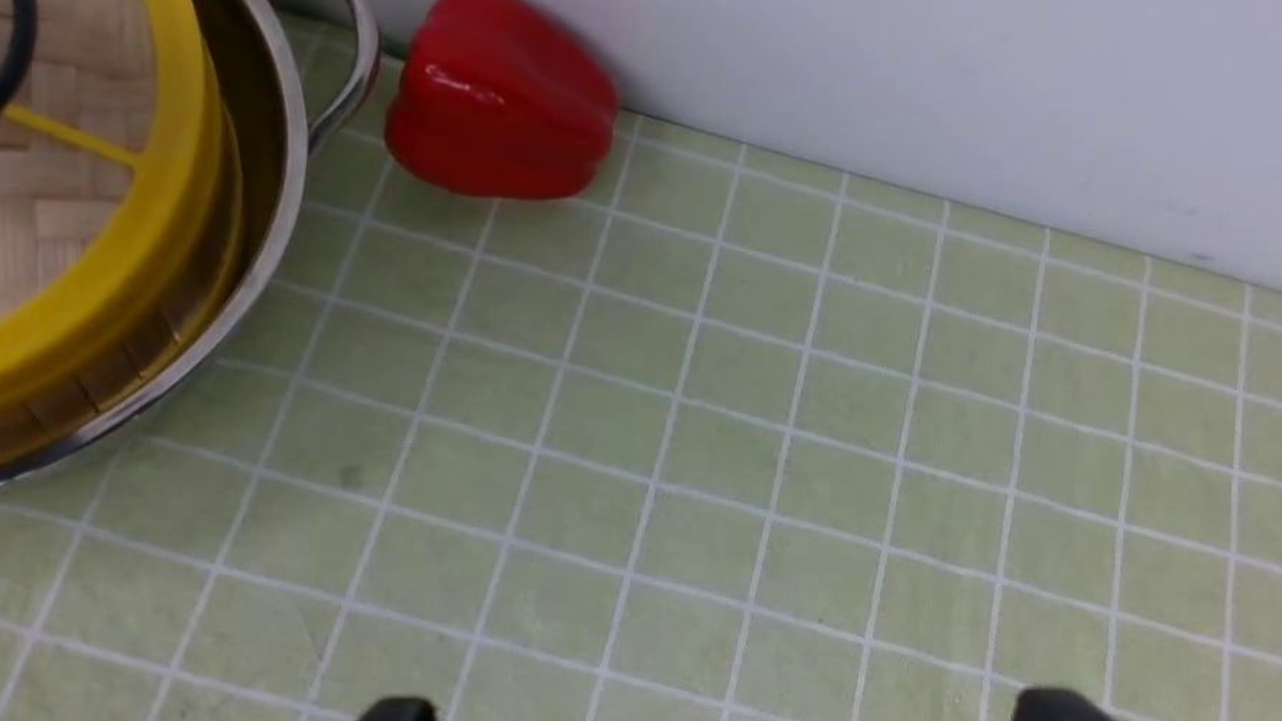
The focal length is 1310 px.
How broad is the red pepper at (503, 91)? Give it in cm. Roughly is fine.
9 cm

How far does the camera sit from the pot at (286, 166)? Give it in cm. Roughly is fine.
46 cm

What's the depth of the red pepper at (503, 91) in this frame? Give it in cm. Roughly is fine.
51 cm

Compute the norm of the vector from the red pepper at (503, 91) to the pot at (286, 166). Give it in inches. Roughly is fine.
4 in

